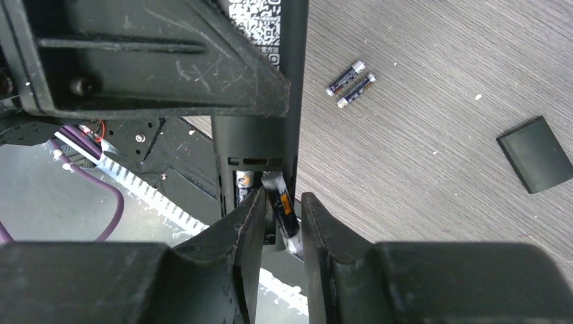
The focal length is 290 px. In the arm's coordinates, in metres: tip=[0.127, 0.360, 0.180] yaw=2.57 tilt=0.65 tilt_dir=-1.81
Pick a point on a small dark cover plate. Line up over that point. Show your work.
Small dark cover plate: pixel (530, 145)
Where the gripper would land: (282, 195)
Offset right in the image ≈ 0.186 m
Offset up in the image ≈ 0.002 m
Image right, in the arm's axes = (cos(yaw), sin(yaw)) = (cos(2.57), sin(2.57)) = (-0.841, 0.541)
Image up, in the arm's axes = (-sin(yaw), cos(yaw)) = (-0.541, -0.841)
Move = offset right · image right + offset up · image up = 0.186 · (-0.841, 0.541) + 0.002 · (-0.541, -0.841) = (-0.158, 0.099) m
Goal = tip + move = (0.127, 0.360) + (-0.158, 0.099) = (-0.031, 0.459) m
Distance to move = √((-0.158)² + 0.099²) = 0.186 m
Already lined up (within 0.02 m)? 0.186 ≥ 0.02, so no
